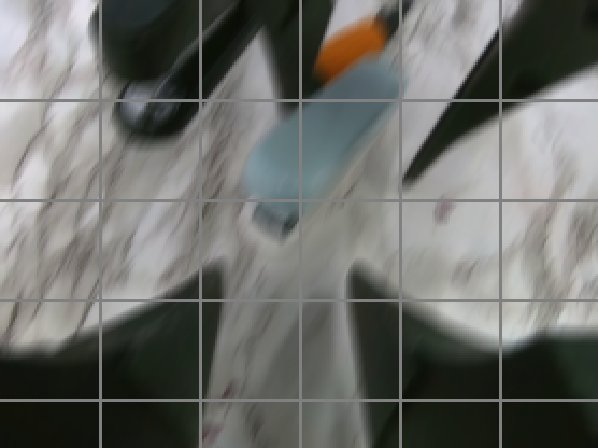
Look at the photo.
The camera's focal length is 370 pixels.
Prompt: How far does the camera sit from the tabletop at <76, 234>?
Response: approx. 16.5 centimeters

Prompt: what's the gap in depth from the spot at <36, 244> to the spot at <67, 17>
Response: approx. 5.2 centimeters

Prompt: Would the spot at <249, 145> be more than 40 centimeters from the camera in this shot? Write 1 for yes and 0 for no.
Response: 0

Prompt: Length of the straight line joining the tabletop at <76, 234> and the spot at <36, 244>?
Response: approx. 1.6 centimeters

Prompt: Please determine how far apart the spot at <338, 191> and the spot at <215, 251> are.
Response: approx. 6.9 centimeters

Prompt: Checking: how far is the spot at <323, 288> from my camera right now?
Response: approx. 16.9 centimeters

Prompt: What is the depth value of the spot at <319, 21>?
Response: approx. 14.8 centimeters

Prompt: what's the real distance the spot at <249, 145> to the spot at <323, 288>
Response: approx. 8.5 centimeters

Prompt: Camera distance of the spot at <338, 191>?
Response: approx. 18.9 centimeters

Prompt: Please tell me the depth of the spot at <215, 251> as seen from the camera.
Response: approx. 17.0 centimeters

